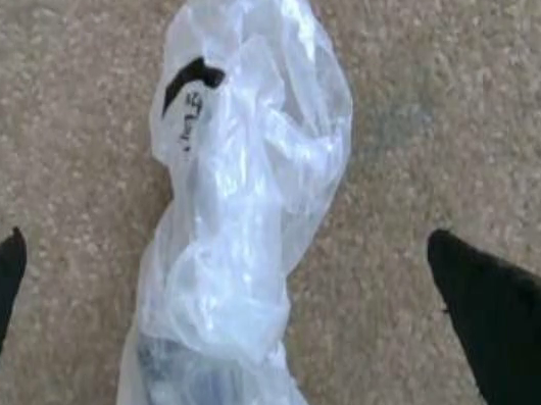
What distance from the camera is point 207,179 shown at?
11.9 centimetres

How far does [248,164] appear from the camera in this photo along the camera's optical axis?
0.122 m

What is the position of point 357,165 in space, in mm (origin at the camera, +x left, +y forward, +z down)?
(-28, 172, -9)

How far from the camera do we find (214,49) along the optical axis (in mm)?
127

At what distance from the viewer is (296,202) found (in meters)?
0.130

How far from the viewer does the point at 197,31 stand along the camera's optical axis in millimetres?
131

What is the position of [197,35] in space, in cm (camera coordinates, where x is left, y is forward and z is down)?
(1.9, 13.0, -3.3)

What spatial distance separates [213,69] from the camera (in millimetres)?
125

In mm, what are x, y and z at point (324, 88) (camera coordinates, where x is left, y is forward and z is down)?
(-13, 133, -22)

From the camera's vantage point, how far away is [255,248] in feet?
0.396

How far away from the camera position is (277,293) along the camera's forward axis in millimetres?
122

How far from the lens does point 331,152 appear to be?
0.433ft
